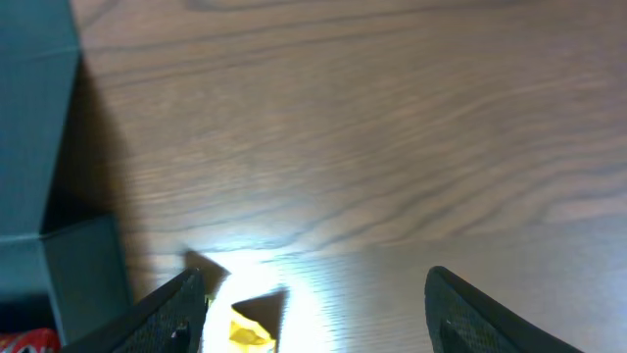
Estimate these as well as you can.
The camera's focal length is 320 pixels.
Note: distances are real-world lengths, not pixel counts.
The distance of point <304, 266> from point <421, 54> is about 225 mm.
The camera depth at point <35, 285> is 348 mm.
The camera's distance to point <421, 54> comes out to 278 mm.
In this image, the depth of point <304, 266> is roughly 314 mm.
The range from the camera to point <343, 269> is 311 mm.
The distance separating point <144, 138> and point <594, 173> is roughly 417 mm.
